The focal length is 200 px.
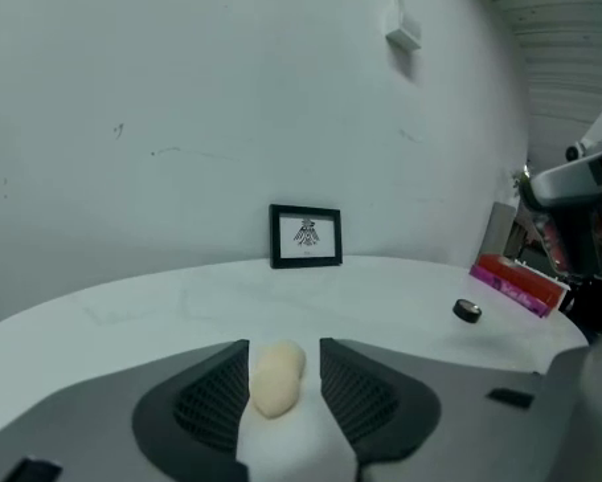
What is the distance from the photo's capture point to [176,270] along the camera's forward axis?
277 mm

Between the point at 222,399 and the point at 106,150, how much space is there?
359mm

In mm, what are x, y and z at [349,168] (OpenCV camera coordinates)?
(105, -152, 409)

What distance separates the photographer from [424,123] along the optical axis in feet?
1.54

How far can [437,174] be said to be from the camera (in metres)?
0.56

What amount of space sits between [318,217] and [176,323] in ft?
1.00

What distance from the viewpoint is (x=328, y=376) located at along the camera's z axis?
85 mm

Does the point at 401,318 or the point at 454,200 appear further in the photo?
the point at 454,200

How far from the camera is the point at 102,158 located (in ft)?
0.67

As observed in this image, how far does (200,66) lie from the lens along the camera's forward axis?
230mm

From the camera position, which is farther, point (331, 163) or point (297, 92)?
point (331, 163)

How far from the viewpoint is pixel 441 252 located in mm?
713

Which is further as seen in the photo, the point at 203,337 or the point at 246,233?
the point at 246,233

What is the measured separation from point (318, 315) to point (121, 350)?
0.22 metres

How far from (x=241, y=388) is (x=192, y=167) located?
0.31 m

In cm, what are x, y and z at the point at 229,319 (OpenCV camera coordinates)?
(-8.0, 9.0, 20.9)

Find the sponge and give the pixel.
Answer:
(278, 380)

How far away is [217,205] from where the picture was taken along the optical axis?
0.32 metres
